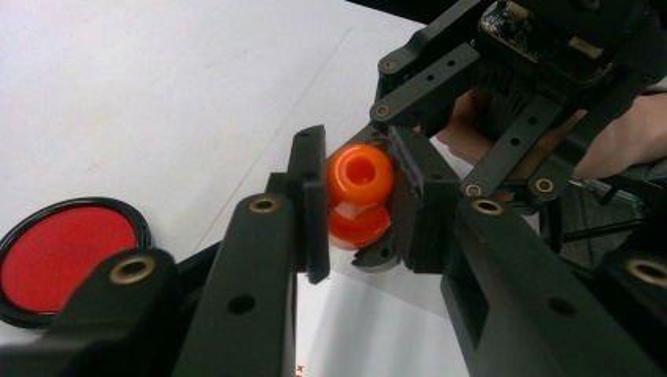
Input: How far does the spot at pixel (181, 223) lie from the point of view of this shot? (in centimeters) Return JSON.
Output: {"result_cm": 19.8}
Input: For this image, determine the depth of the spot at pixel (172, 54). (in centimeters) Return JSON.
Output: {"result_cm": 29.3}
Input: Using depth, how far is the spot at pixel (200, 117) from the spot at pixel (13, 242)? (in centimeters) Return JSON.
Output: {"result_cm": 13.2}
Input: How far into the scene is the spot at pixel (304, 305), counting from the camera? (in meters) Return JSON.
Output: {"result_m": 0.180}
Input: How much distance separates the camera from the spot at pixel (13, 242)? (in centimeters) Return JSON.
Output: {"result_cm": 16.3}
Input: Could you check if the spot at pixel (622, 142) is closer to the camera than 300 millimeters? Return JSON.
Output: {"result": true}
